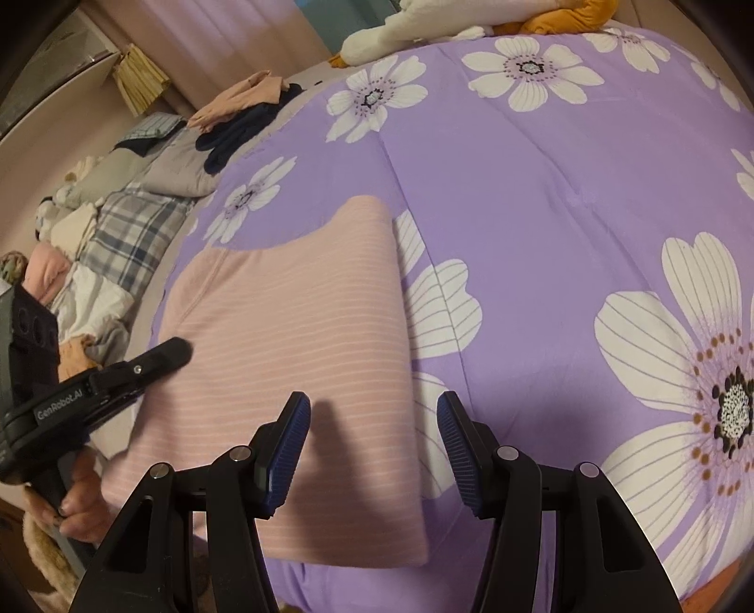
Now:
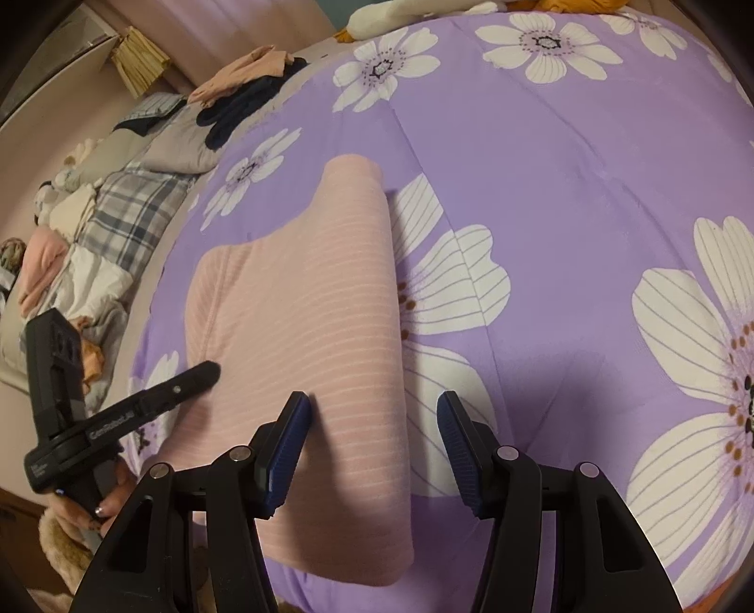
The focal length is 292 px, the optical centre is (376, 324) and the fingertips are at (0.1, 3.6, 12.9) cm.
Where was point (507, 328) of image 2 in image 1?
[479, 353]
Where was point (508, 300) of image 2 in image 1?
[479, 328]
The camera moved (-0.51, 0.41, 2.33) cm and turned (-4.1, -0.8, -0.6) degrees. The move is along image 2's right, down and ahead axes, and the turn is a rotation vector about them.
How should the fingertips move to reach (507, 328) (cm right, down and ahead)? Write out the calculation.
Same point in image 1: (479, 353)
Lens distortion: too large to triangulate
Estimated depth ~ 13.5 cm
Right of the camera ~ 6.6 cm
Down from the camera ~ 0.2 cm
From the fingertips = (right, down, depth) - fingertips = (6.6, 0.2, 13.5) - (0.1, 3.6, 12.9) = (6.5, -3.4, 0.6) cm
Is that point where the fingertips would close? no
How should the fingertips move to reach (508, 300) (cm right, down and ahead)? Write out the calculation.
Same point in image 1: (479, 328)
Lens distortion: too large to triangulate
Estimated depth ~ 14.1 cm
Right of the camera ~ 6.9 cm
Down from the camera ~ -1.3 cm
From the fingertips = (right, down, depth) - fingertips = (6.9, -1.3, 14.1) - (0.1, 3.6, 12.9) = (6.8, -4.9, 1.2) cm
Is that point where the fingertips would close? no
